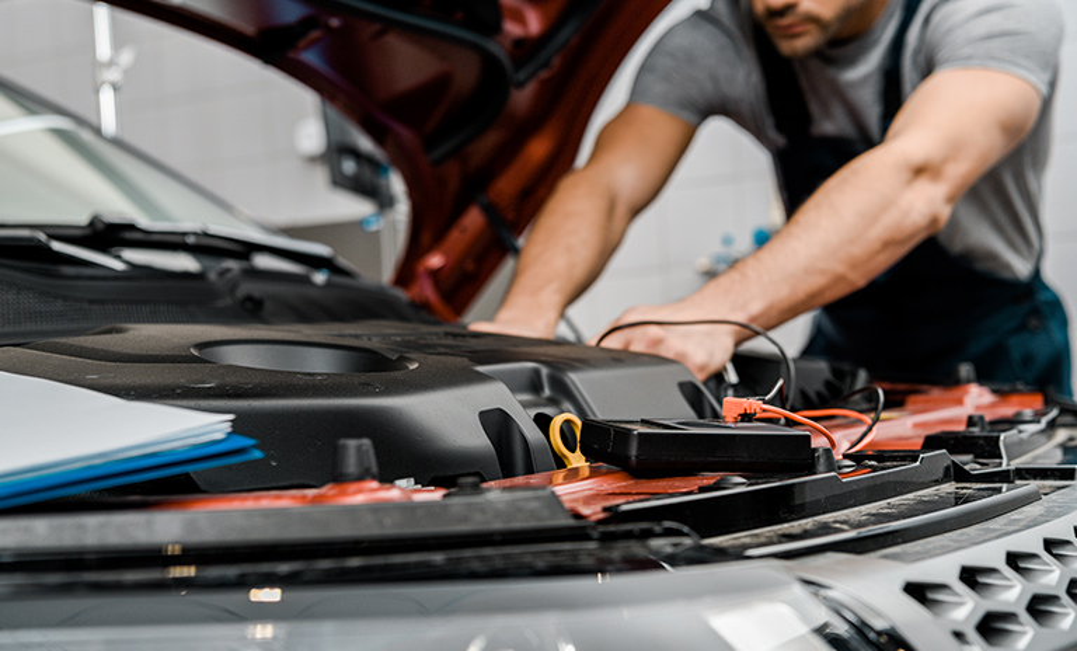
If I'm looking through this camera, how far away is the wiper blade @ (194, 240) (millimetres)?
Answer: That's 1651 millimetres.
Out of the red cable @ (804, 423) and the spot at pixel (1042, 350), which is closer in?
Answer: Looks like the red cable @ (804, 423).
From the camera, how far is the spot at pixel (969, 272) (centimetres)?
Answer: The spot at pixel (969, 272) sits about 213.7 centimetres away.
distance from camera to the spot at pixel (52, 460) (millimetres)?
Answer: The depth is 950 millimetres.
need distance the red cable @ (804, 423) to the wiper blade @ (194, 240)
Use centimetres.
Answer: I get 84.1 centimetres.
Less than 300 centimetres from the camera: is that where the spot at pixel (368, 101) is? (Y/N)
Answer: Y
